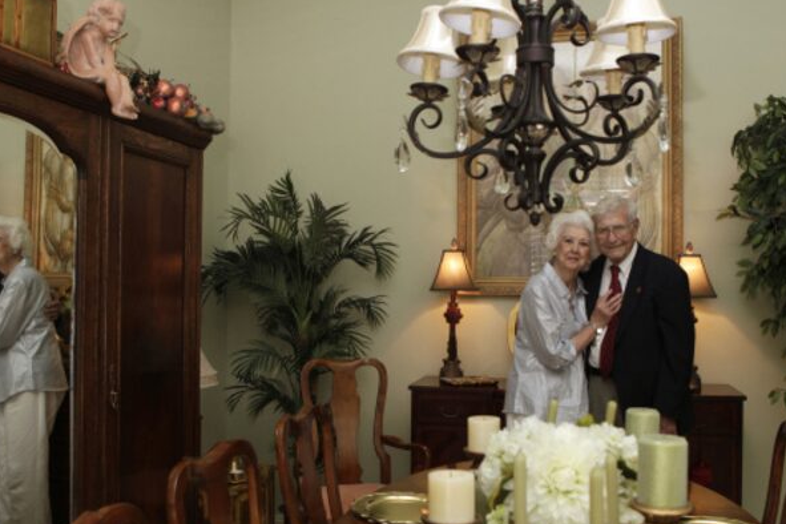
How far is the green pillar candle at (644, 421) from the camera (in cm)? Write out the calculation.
Edge pixels: (625, 422), (660, 422)
Physical size ≈ 6.7 cm
Apparent size = 660 − 625 = 35 px
Focal length ≈ 820 px
Depth = focal length × physical size / apparent size = 820 × 6.7 / 35 = 157.0 cm
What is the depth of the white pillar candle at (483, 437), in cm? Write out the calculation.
Edge pixels: (483, 415), (483, 454)
Physical size ≈ 8.0 cm
Apparent size = 454 − 415 = 39 px
Depth = focal length × physical size / apparent size = 820 × 8.0 / 39 = 168.2 cm
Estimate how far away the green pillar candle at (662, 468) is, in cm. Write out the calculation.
Edge pixels: (663, 434), (663, 512)
Physical size ≈ 10.6 cm
Apparent size = 512 − 434 = 78 px
Depth = focal length × physical size / apparent size = 820 × 10.6 / 78 = 111.4 cm
